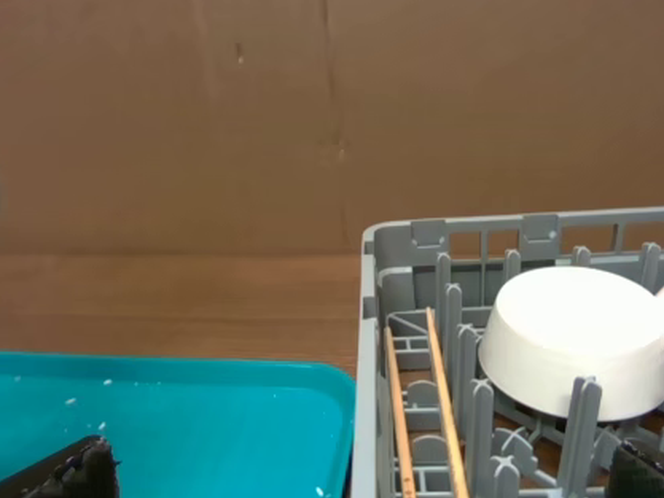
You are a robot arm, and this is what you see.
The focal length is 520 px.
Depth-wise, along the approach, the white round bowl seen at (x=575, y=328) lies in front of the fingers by 7.1 inches.
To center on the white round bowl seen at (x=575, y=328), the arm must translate right.
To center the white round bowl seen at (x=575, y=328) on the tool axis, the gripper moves 4.7 inches right and 3.0 inches down.
